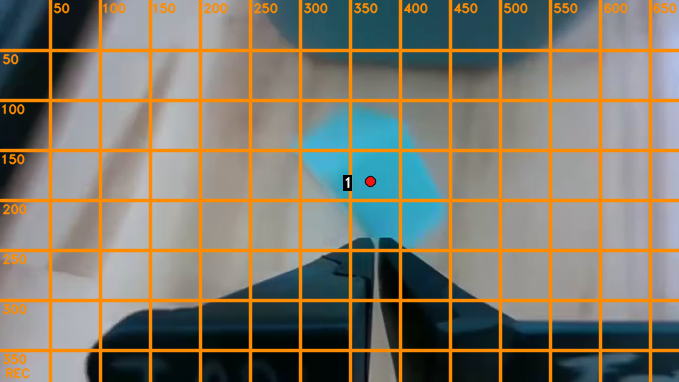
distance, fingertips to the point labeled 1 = 1.1 in.
